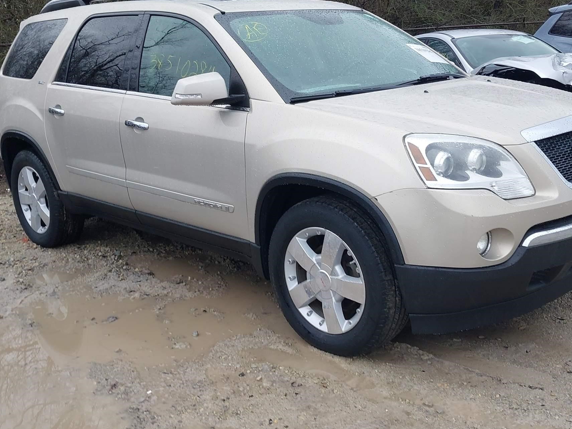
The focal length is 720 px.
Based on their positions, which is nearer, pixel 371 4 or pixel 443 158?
pixel 443 158

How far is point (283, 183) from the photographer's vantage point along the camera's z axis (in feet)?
11.8

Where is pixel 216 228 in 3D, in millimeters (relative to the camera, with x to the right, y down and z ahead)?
(-400, 80, 4155)

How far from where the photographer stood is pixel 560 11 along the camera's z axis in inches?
426

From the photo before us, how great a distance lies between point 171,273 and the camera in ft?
16.8

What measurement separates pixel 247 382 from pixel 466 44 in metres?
6.63

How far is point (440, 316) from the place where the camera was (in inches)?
129

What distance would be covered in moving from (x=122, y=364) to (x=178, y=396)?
510mm

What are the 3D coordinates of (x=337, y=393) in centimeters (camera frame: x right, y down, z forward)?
(24, 84, 334)

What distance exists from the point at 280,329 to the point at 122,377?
3.01 ft

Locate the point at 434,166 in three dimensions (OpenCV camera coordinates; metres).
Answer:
(0.66, -0.21, 3.16)

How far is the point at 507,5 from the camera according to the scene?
15.4m

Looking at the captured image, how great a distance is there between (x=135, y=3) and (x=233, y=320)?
2.15 meters

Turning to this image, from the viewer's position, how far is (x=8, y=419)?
3332 mm

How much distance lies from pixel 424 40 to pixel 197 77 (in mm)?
6111

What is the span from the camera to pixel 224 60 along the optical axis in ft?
13.2

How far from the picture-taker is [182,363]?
3.75 meters

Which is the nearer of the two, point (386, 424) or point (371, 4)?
point (386, 424)

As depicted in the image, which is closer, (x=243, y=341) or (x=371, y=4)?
(x=243, y=341)

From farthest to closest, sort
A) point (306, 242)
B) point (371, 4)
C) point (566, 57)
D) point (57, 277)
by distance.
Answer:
point (371, 4) > point (566, 57) > point (57, 277) > point (306, 242)

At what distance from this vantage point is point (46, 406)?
11.2ft

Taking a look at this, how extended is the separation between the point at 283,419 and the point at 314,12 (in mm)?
2567

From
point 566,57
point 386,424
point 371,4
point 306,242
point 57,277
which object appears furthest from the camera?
point 371,4
